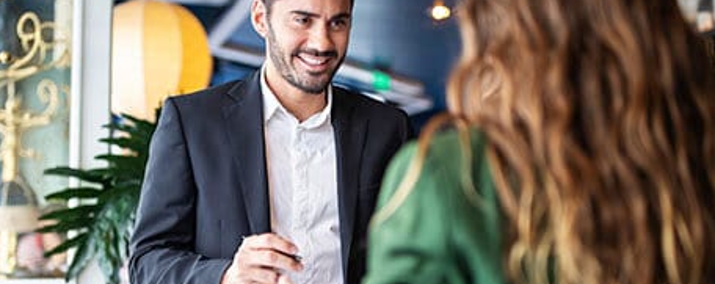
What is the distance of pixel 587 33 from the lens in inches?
32.1

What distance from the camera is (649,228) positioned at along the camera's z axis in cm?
80

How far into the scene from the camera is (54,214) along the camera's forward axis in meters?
3.04

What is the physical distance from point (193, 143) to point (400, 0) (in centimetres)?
597

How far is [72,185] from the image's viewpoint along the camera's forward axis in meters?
3.29

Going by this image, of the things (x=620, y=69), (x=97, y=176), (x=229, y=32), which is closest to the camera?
(x=620, y=69)

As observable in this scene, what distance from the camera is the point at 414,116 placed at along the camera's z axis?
35.2 ft

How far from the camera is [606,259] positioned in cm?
80

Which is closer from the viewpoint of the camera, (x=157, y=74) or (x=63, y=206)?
(x=63, y=206)

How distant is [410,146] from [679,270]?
21 cm

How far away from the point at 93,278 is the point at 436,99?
6.88m

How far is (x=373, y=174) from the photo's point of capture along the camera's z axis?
188cm

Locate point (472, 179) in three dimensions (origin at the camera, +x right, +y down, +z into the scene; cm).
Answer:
(8, 3, 79)

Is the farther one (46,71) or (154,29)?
(154,29)

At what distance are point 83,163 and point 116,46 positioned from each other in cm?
95

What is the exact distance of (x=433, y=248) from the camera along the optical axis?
785mm

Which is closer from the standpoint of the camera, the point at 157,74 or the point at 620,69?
the point at 620,69

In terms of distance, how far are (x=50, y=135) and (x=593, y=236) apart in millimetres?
2742

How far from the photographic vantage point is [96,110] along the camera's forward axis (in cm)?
326

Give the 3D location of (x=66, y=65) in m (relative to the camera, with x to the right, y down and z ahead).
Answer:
(-0.85, -0.22, 3.29)

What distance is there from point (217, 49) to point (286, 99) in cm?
700

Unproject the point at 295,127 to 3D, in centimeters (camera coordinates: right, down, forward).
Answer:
(-10, -2, 189)

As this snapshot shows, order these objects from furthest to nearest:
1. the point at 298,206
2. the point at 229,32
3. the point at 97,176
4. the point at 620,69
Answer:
the point at 229,32 → the point at 97,176 → the point at 298,206 → the point at 620,69
